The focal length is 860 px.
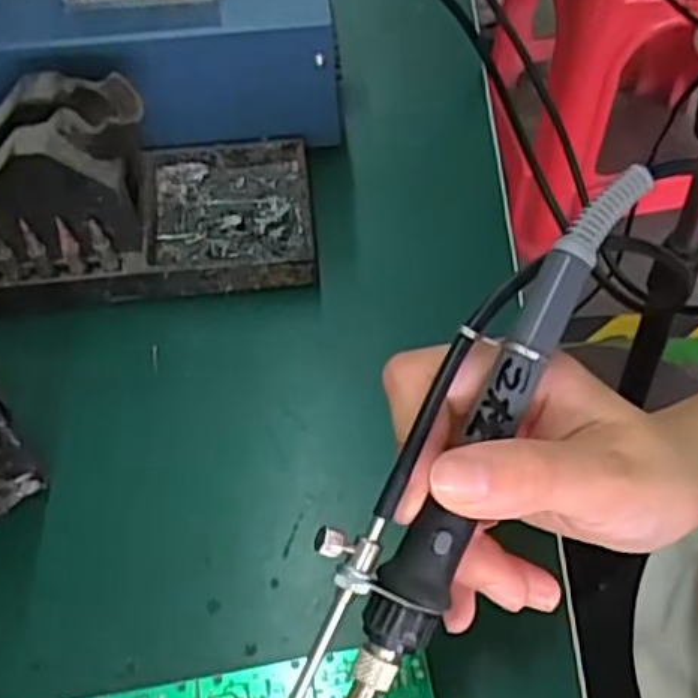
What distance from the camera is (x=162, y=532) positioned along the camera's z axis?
0.31m

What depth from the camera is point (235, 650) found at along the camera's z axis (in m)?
0.28

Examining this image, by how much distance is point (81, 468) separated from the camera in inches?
12.62

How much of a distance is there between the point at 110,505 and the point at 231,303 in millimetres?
100

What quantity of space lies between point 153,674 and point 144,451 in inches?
3.32

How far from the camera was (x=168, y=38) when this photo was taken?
360 millimetres

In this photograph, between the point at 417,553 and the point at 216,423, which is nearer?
the point at 417,553

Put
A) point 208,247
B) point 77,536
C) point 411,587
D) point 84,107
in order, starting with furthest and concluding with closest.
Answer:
point 208,247 > point 84,107 > point 77,536 > point 411,587

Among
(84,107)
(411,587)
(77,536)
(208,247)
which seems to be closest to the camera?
(411,587)

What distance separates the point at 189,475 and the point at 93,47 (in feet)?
0.58

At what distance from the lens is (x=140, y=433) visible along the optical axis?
1.082ft

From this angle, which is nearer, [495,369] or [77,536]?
[495,369]

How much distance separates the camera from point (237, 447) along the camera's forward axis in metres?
0.33

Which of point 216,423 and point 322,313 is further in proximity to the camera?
point 322,313

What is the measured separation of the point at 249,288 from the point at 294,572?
0.13 meters

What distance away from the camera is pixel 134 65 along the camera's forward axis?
371 mm

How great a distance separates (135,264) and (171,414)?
0.215 ft

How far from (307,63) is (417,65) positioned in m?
0.13

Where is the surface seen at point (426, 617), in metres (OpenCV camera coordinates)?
(0.021, 0.072, 0.226)

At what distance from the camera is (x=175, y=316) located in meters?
0.36

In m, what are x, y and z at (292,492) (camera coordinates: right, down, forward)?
(-0.020, 0.052, 0.312)

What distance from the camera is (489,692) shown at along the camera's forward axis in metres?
0.27

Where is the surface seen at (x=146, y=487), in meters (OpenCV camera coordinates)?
(-0.074, 0.051, 0.317)
